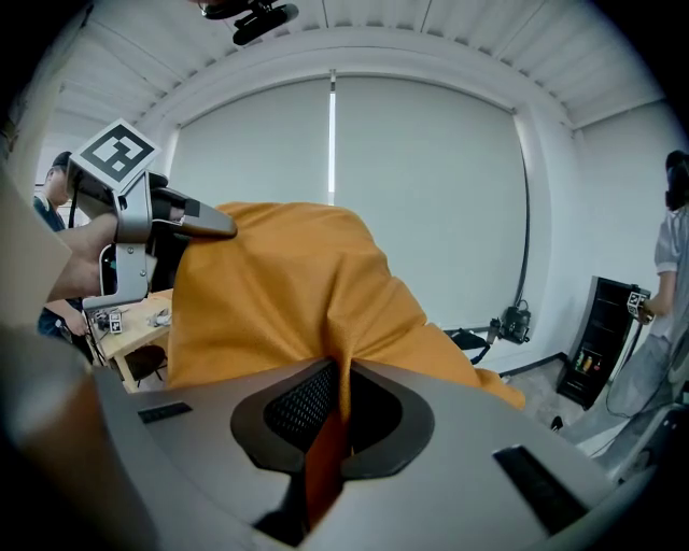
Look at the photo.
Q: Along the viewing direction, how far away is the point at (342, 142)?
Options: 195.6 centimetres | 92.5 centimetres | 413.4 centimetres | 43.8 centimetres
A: 92.5 centimetres
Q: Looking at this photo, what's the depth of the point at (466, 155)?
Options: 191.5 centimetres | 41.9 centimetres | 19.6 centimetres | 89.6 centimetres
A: 89.6 centimetres
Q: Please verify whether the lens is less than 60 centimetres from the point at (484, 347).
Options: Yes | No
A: No
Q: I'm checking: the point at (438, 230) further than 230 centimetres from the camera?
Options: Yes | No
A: No
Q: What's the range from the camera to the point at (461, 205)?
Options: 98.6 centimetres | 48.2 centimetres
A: 98.6 centimetres
